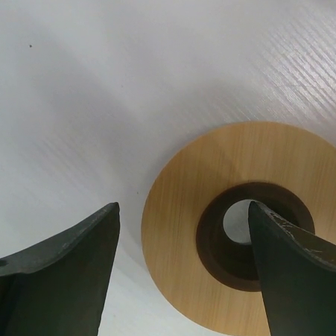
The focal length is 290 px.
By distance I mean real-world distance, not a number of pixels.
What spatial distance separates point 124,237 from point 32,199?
0.203 feet

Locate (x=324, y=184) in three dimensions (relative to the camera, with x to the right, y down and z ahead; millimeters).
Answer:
(77, 8, 138)

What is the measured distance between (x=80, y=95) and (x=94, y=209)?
0.221 ft

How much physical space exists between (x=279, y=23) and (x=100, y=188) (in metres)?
0.136

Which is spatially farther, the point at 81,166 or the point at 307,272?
the point at 81,166

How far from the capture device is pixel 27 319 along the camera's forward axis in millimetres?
67

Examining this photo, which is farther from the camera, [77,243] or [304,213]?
[304,213]

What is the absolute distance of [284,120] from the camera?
0.159 m

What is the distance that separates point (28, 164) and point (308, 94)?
168 mm

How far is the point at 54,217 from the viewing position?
0.608 ft

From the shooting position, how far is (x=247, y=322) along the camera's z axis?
157 mm

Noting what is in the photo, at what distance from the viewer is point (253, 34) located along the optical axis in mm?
153

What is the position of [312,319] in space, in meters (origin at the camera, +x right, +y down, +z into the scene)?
(0.038, 0.040, 0.073)

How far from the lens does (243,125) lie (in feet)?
0.453

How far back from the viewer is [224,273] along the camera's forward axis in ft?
0.508

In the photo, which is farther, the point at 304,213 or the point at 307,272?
the point at 304,213

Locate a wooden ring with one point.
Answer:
(304, 171)

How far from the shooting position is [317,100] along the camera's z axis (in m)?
0.155
